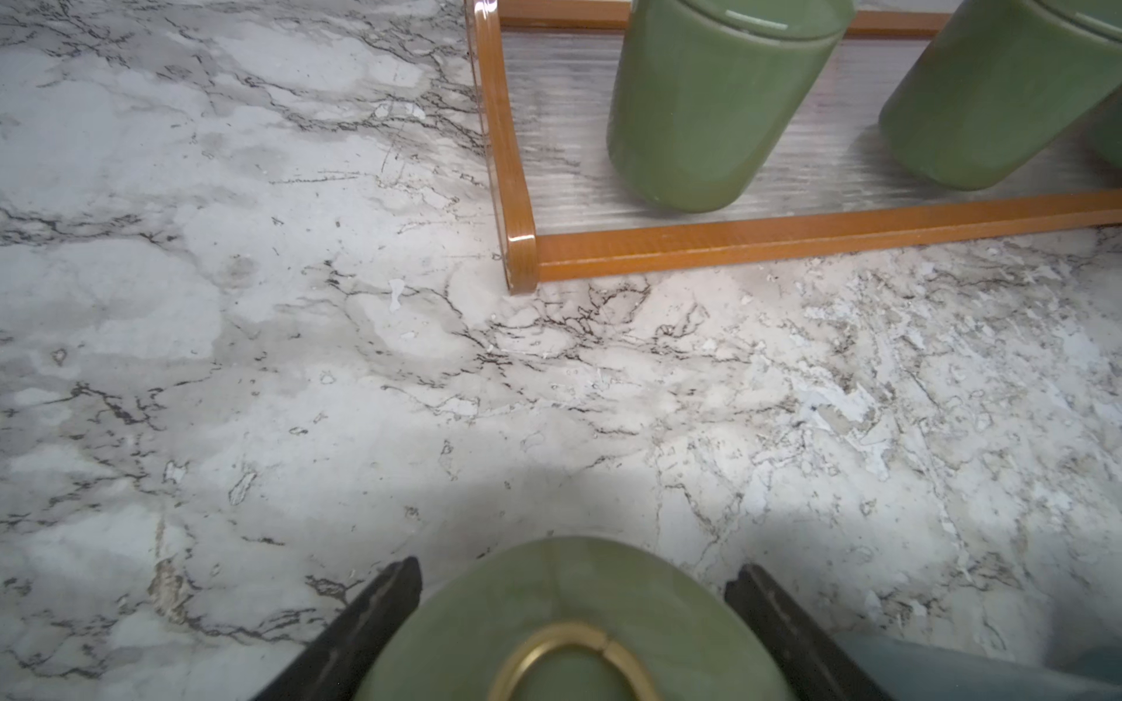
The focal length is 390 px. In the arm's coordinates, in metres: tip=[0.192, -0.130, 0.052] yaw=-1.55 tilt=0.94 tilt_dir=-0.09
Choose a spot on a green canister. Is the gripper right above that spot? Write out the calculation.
Green canister: pixel (722, 64)
Going straight down, the gripper lands at: (545, 575)
Offset right in the image ≈ 0.044 m
Offset up in the image ≈ 0.138 m
Image right, in the arm's axes = (cos(yaw), sin(yaw)) = (cos(-1.55), sin(-1.55)) = (0.021, -1.000)
Image up, in the arm's axes = (-sin(yaw), cos(yaw)) = (1.000, 0.021)
Move = offset right × image right + offset up × image up = 0.044 × (0.021, -1.000) + 0.138 × (1.000, 0.021) = (0.139, -0.041) m
Target = tip + move = (0.192, -0.130) + (0.139, -0.041) = (0.331, -0.171) m
Length of the move = √(0.139² + (-0.041)²) = 0.145 m
Lined up (within 0.02 m)? 0.145 ≥ 0.02, so no
